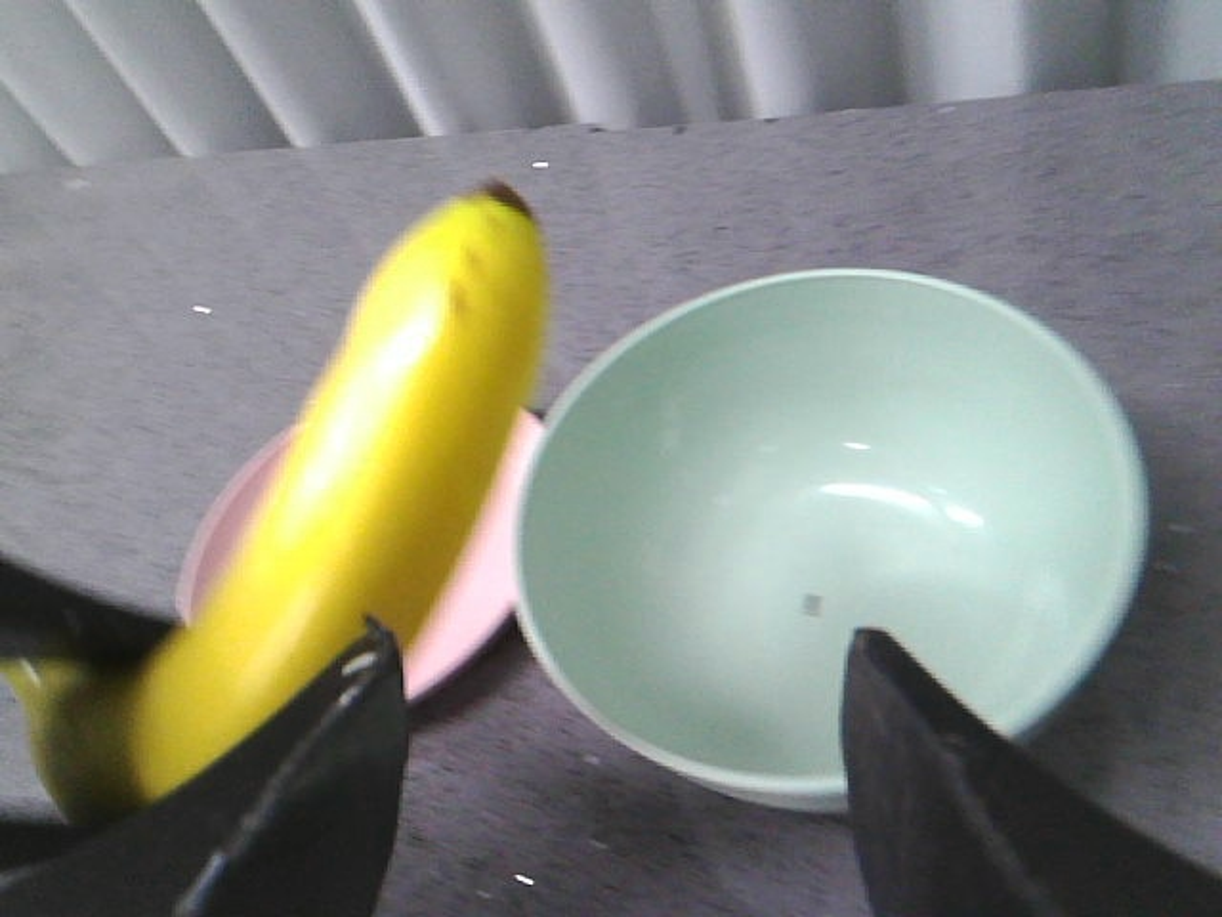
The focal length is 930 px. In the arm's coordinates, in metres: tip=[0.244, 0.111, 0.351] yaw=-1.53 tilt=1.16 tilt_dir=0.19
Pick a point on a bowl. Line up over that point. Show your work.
Bowl: pixel (812, 457)
Going straight down, the gripper lands: below the image
Offset right in the image: about 0.019 m
Offset up in the image: about 0.203 m
Image right, in the arm's axes = (cos(yaw), sin(yaw)) = (cos(-1.53), sin(-1.53)) = (0.041, -0.999)
Image up, in the arm's axes = (-sin(yaw), cos(yaw)) = (0.999, 0.041)
Move = offset right * image right + offset up * image up = 0.019 * (0.041, -0.999) + 0.203 * (0.999, 0.041) = (0.204, -0.011) m
Goal = tip + move = (0.244, 0.111) + (0.204, -0.011) = (0.448, 0.100) m
Length of the move = sqrt(0.204^2 + (-0.011)^2) = 0.204 m
Already lined up (within 0.02 m)? 0.204 >= 0.02, so no
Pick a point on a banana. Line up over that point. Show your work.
Banana: pixel (358, 530)
Going straight down, the gripper lands: below the image
Offset right in the image: about -0.059 m
Offset up in the image: about 0.055 m
Image right, in the arm's axes = (cos(yaw), sin(yaw)) = (cos(-1.53), sin(-1.53)) = (0.041, -0.999)
Image up, in the arm's axes = (-sin(yaw), cos(yaw)) = (0.999, 0.041)
Move = offset right * image right + offset up * image up = -0.059 * (0.041, -0.999) + 0.055 * (0.999, 0.041) = (0.053, 0.061) m
Goal = tip + move = (0.244, 0.111) + (0.053, 0.061) = (0.297, 0.172) m
Length of the move = sqrt(0.053^2 + 0.061^2) = 0.081 m
Already lined up (within 0.02 m)? 0.081 >= 0.02, so no
